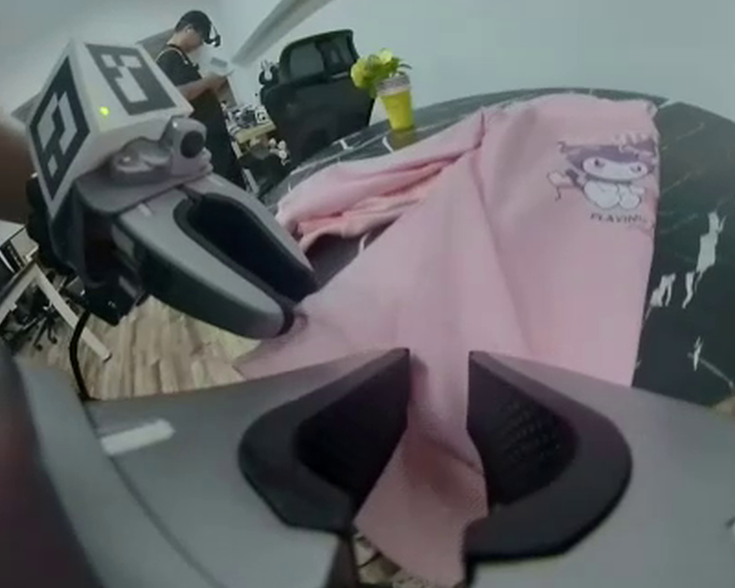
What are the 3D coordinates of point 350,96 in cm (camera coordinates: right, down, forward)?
(-11.2, -78.2, 95.5)

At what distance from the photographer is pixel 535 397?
0.233 ft

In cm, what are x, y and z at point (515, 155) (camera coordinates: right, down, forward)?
(13.2, -12.4, 20.4)

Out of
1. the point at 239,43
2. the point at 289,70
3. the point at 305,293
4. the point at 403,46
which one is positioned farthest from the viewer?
the point at 239,43

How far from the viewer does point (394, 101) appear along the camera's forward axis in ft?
1.515

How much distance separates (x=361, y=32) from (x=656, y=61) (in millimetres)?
1476

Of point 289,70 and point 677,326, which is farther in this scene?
point 289,70

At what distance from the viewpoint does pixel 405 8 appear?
83.2 cm

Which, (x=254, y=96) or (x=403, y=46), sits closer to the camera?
(x=403, y=46)

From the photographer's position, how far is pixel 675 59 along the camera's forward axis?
26.4cm

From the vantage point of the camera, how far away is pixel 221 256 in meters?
0.150

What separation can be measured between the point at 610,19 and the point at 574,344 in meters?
1.000

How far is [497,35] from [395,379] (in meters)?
1.176

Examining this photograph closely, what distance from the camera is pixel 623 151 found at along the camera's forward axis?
164 millimetres

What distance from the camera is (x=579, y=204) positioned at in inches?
5.95

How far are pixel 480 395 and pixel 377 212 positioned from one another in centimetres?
19.4

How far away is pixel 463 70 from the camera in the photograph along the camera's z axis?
33.64 inches

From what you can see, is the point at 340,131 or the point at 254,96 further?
the point at 254,96

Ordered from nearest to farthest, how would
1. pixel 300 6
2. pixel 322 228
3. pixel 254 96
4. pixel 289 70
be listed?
pixel 322 228
pixel 289 70
pixel 300 6
pixel 254 96

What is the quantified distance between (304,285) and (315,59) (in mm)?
1025

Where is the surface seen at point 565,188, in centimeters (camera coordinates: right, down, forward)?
(14.9, -7.5, 16.4)

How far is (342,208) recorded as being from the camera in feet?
0.873

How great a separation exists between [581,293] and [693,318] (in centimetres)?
7.0
